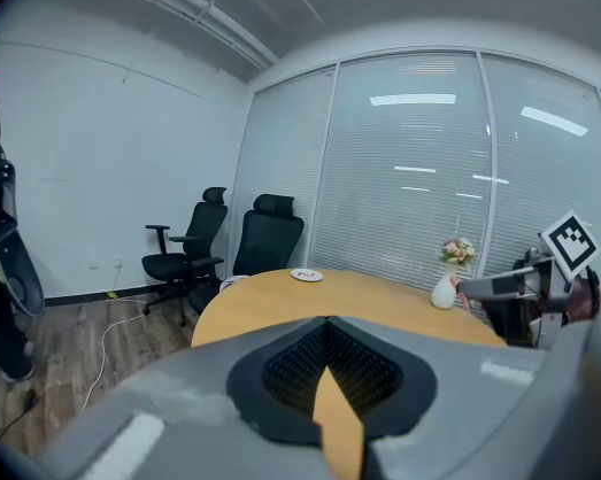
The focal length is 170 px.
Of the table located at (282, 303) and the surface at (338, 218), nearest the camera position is the table located at (282, 303).
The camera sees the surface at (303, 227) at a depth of 124.5 cm.
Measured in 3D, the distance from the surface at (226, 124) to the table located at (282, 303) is 206.6 cm.
